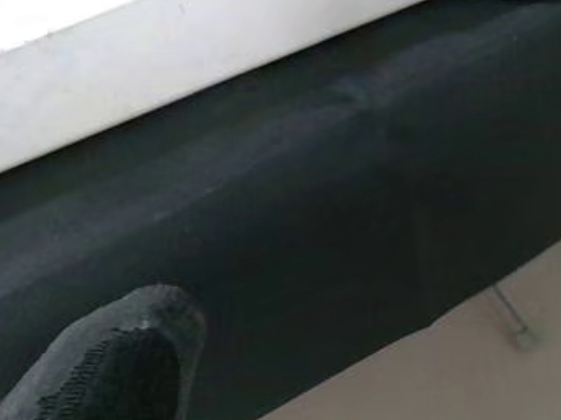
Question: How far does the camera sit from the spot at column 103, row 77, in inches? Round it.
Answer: That's 9 in.

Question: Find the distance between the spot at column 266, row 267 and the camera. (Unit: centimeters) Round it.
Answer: Depth: 23 cm.

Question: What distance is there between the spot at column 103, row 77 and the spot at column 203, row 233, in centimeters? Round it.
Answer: My estimate is 6 cm.

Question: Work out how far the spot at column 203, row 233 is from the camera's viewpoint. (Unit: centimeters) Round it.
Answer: It's 21 cm away.

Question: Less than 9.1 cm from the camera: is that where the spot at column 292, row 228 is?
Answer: no

